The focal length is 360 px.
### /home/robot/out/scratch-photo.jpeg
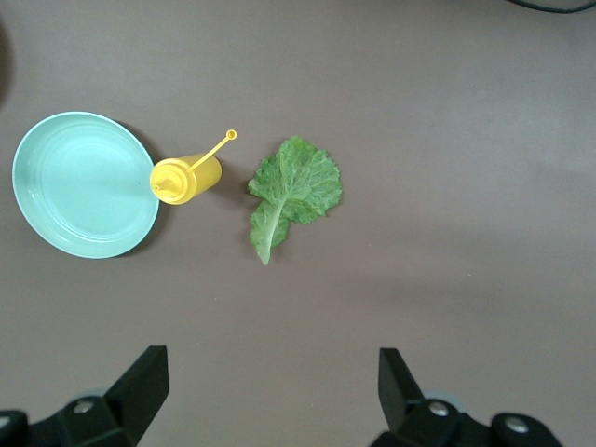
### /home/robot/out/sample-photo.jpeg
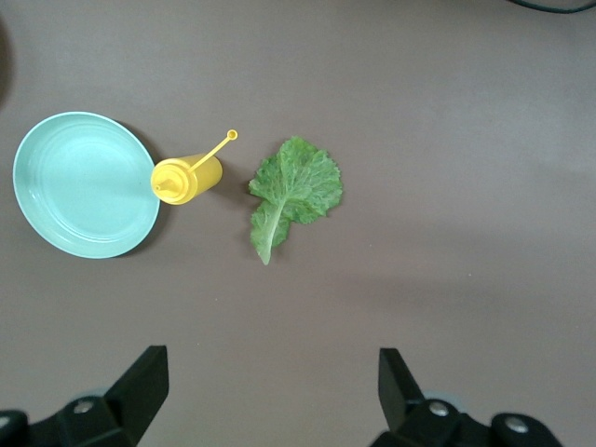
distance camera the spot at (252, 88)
476 mm
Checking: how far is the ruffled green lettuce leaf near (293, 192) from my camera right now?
485 mm
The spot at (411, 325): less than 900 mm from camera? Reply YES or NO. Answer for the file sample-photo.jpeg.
YES
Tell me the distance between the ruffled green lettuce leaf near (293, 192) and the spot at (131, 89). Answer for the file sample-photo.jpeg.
256 mm
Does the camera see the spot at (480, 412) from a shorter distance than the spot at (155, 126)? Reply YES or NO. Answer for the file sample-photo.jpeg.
NO
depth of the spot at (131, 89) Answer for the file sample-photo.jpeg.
478 mm
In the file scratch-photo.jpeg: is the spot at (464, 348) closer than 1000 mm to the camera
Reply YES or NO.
YES
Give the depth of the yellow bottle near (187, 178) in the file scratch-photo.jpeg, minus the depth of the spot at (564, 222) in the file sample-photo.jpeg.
-156 mm
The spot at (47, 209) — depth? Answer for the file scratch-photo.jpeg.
504 mm
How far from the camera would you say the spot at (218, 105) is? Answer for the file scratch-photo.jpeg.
482 mm
